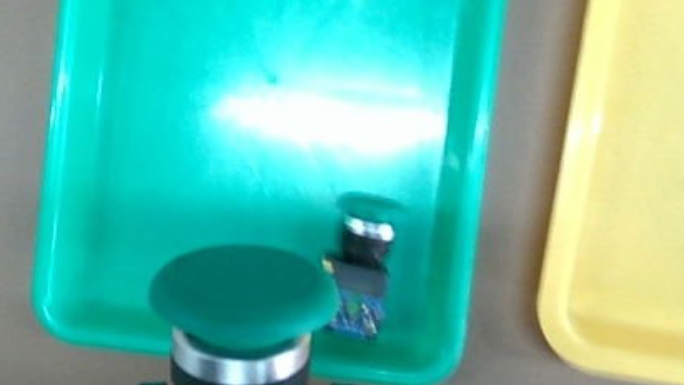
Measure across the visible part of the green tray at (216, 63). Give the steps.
Actual size ≈ 24.9 cm
Opposite edges: (57, 46), (492, 94)
Size in pixels = √((492 − 57)² + (94 − 46)²) = 438 px
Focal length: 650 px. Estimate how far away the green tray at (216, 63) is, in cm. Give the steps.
Depth = focal length × actual size ÷ size in pixels = 650 × 24.9 ÷ 438 = 37.0 cm
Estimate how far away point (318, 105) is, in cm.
38.5
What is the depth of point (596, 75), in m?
0.35
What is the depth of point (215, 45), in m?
0.39
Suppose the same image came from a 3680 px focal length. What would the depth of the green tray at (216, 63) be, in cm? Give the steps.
Depth = focal length × actual size ÷ size in pixels = 3680 × 24.9 ÷ 438 = 209.2 cm
